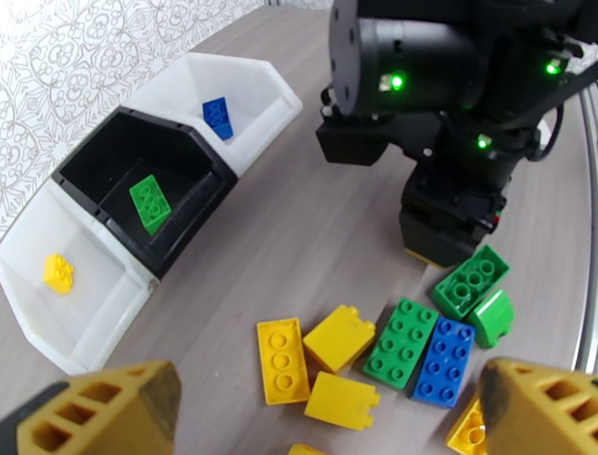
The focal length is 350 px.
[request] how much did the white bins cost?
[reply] can't tell from a photo
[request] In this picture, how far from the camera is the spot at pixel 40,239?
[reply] Along the camera's viewing axis, the spot at pixel 40,239 is 0.300 metres out.
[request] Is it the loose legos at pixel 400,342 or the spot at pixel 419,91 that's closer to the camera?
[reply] Of the spot at pixel 419,91 and the loose legos at pixel 400,342, the one nearer the lens is the spot at pixel 419,91.
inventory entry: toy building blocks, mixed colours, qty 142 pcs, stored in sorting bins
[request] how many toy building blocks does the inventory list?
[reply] 142 pcs
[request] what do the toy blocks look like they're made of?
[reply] plastic, by the look of it
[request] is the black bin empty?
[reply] no, there's a green block in it.
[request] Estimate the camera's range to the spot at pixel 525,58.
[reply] Measured from the camera, the spot at pixel 525,58 is 0.104 metres away.
